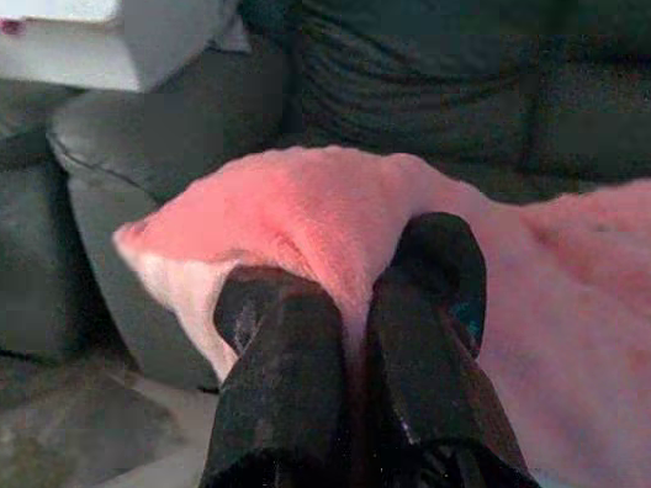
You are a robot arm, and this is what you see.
Question: How far would I have to move to get from the spot at pixel (583, 334) to the spot at pixel (527, 120) in a straight line (centimetres)? Use a full sentence.
Answer: The spot at pixel (527, 120) lies at a distance from the spot at pixel (583, 334) of about 101.1 cm.

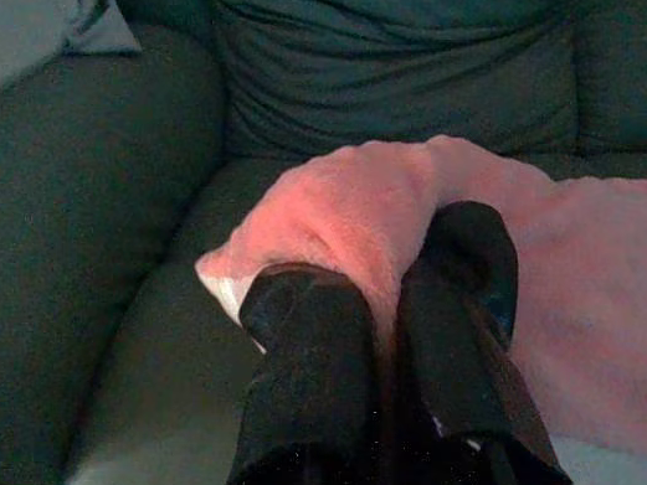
Question: How far would I have to move to get from the spot at pixel (368, 380) to the spot at pixel (621, 75) in a straight line (centimetres)? Use a full sentence.
Answer: The spot at pixel (621, 75) lies at a distance from the spot at pixel (368, 380) of about 77.7 cm.

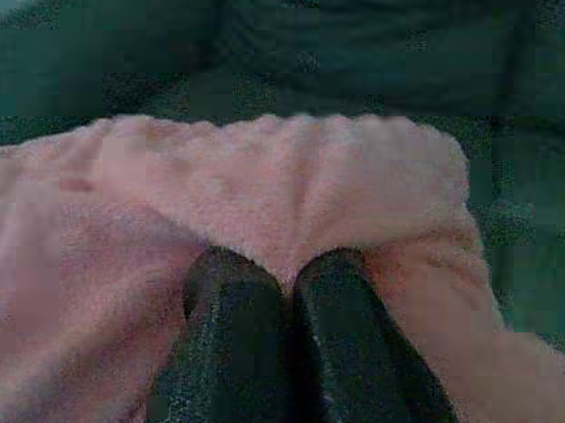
Question: How far would I have to move to get from the spot at pixel (266, 358) to the spot at pixel (83, 216) in a straight line (centimetres)? Use a full sentence.
Answer: The spot at pixel (83, 216) lies at a distance from the spot at pixel (266, 358) of about 6.3 cm.

